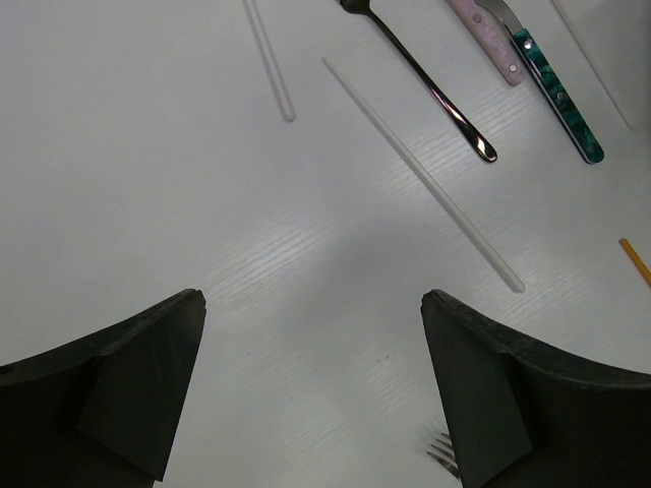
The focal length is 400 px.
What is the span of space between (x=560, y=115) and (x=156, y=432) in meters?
0.329

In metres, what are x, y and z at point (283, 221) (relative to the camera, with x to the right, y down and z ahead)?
(-0.034, -0.022, 0.302)

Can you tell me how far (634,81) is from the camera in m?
0.303

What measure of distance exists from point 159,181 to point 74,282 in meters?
0.100

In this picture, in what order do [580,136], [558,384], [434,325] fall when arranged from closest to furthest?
[558,384] < [434,325] < [580,136]

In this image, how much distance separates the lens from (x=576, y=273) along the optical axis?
0.301 meters

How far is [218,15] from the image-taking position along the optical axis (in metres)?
0.304

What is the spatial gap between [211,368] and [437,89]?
27.2 centimetres

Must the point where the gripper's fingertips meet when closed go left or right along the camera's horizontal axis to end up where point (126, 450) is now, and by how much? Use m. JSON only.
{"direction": "left", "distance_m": 0.041}

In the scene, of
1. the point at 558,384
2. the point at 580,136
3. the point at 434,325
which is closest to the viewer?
the point at 558,384

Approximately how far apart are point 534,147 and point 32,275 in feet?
1.302

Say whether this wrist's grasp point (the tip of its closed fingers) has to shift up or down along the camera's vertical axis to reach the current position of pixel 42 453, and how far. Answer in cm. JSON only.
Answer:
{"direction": "down", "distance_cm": 1.8}

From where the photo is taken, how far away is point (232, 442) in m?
0.299

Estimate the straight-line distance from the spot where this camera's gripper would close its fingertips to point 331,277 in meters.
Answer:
0.152

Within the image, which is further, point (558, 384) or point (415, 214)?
point (415, 214)

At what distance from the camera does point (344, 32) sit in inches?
11.96

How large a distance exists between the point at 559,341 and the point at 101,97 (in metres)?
0.398

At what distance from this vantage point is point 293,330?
0.300m

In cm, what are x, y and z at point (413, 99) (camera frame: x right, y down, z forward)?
(6.5, -11.5, 30.3)

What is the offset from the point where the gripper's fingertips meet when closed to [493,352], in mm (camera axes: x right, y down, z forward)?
(41, 6, -64)

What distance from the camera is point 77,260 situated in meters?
0.301

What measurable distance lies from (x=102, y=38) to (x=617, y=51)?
1.305 feet

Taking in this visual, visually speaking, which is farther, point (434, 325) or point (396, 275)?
point (396, 275)

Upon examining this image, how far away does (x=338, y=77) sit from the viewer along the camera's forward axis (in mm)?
302

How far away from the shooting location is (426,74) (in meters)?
0.301

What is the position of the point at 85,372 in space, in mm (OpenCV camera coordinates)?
(-48, 24, 77)
